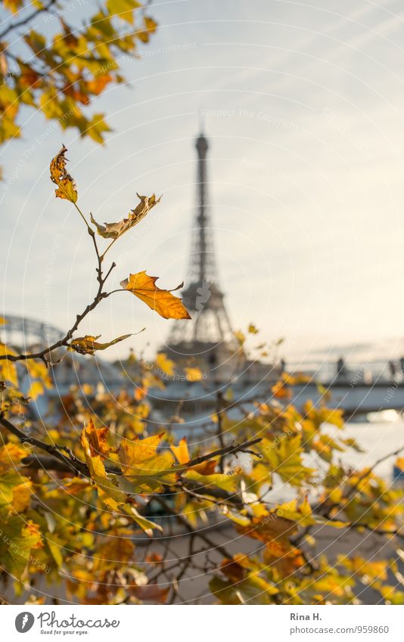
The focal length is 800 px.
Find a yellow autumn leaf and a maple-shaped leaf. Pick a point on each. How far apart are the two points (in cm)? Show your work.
Yellow autumn leaf: pixel (128, 221), depth ≈ 95.5 cm
Maple-shaped leaf: pixel (156, 296), depth ≈ 98.7 cm
Gap in the image plane ≈ 9.4 cm
Depth gap = 98.7 - 95.5 = 3.2 cm
Total distance = √(gap in the image plane² + depth gap²) = √(9.4² + 3.2²) = 9.9 cm
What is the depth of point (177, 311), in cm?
98.8
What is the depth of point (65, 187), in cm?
96.7
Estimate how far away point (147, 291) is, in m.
0.991
